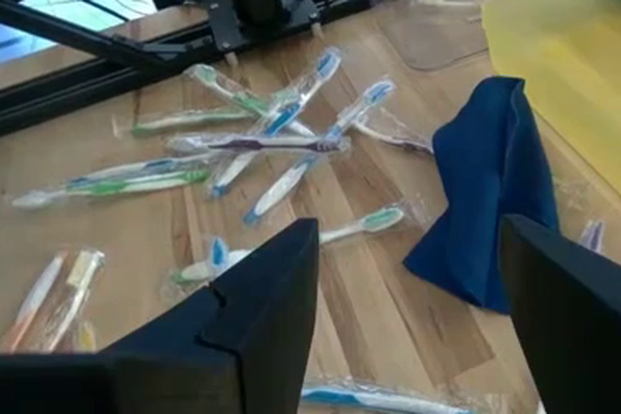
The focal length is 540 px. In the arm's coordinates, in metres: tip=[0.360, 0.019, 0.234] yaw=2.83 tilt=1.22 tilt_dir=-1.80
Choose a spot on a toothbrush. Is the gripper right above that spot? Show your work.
Toothbrush: pixel (395, 404)
Where the gripper would land: below the image
Gap right in the image ≈ -0.047 m
Gap up in the image ≈ 0.065 m
Image right, in the arm's axes = (cos(yaw), sin(yaw)) = (cos(2.83), sin(2.83)) = (-0.952, 0.307)
Image up, in the arm's axes = (-sin(yaw), cos(yaw)) = (-0.307, -0.952)
Move = gap right × image right + gap up × image up = -0.047 × (-0.952, 0.307) + 0.065 × (-0.307, -0.952) = (0.025, -0.076) m
New position = tip + move = (0.360, 0.019) + (0.025, -0.076) = (0.385, -0.057) m
Distance to move = √(0.025² + (-0.076)²) = 0.080 m
Lined up (within 0.02 m)? 0.080 ≥ 0.02, so no
